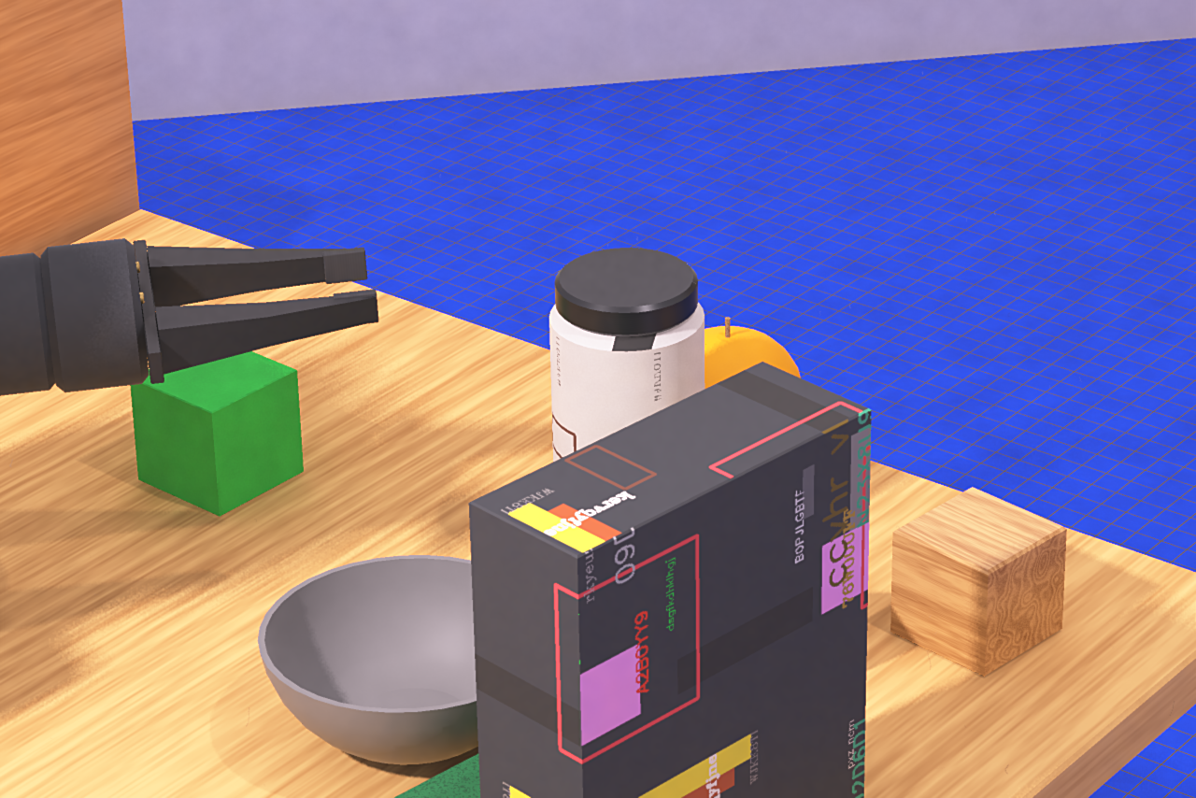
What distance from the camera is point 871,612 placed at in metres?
1.72

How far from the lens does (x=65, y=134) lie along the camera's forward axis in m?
2.07

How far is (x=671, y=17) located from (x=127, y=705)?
2.86 m

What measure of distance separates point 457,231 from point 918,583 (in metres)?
2.47

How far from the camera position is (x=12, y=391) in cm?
163.2

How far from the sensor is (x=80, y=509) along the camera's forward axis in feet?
5.96

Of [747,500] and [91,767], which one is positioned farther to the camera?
[91,767]

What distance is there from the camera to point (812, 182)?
421.0 centimetres

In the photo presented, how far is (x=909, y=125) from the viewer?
14.256ft

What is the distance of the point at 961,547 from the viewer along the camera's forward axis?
1.66m

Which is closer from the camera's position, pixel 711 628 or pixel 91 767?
pixel 711 628

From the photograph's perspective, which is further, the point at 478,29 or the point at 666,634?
the point at 478,29

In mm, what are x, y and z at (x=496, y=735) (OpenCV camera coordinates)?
(-40, 132, 1455)

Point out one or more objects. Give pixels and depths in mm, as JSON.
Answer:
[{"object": "bowl", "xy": [379, 657], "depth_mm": 1669}, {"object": "cube", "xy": [219, 431], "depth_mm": 1788}]

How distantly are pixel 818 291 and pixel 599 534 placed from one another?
8.507ft

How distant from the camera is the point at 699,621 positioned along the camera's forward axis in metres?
1.44

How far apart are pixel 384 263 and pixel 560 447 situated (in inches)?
92.41

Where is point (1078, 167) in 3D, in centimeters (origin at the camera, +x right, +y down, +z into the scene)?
(54.7, -26.3, 423.3)
